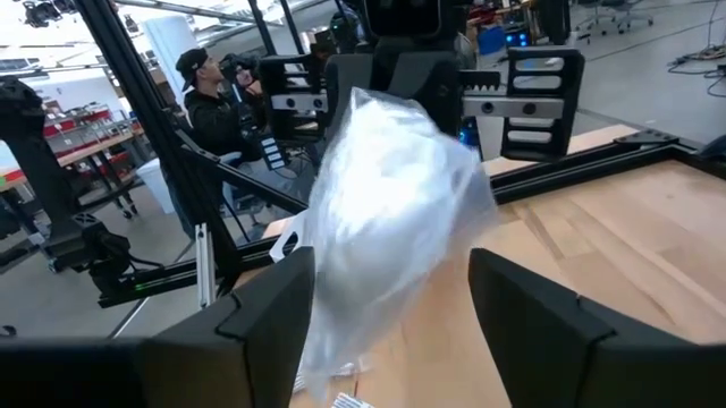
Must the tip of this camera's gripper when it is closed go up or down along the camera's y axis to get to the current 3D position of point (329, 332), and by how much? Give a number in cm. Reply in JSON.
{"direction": "down", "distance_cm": 2.1}

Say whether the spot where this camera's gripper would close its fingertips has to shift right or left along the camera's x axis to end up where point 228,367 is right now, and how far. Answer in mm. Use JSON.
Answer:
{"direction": "left", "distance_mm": 29}

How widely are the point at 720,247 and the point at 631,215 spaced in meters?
0.096

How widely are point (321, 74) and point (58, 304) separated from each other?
3802mm

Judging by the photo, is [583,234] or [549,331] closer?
[549,331]

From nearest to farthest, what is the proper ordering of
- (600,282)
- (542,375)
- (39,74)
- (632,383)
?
(632,383)
(542,375)
(600,282)
(39,74)

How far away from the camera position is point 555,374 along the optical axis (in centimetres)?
6.8

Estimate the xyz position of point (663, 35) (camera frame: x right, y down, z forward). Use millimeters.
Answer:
(3463, -1909, 4188)

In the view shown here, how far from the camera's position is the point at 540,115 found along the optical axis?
18.4cm

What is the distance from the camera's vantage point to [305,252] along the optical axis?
9.9 cm

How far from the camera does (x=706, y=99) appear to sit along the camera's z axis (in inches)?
105.86

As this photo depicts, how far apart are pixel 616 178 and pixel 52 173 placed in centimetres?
94.5

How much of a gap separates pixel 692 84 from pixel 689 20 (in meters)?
1.729

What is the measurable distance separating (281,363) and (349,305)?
33mm

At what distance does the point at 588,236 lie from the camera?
445 mm

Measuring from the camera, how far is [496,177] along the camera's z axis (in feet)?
2.029

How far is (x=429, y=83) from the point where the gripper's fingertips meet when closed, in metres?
0.107

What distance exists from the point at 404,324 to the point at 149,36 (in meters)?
4.054

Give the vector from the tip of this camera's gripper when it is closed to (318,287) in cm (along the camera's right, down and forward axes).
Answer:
(-2.4, 0.7, 0.2)

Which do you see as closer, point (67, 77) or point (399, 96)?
point (399, 96)

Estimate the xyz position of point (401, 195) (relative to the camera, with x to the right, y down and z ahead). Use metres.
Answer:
(0.011, -0.002, 0.105)

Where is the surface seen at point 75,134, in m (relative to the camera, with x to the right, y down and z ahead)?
(-3.041, -0.722, 3.883)

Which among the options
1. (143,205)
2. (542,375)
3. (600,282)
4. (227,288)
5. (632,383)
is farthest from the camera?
(143,205)

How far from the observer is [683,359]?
1.77 inches

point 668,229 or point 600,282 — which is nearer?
point 600,282

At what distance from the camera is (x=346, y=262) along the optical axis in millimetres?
104

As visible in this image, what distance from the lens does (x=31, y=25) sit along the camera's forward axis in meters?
3.717
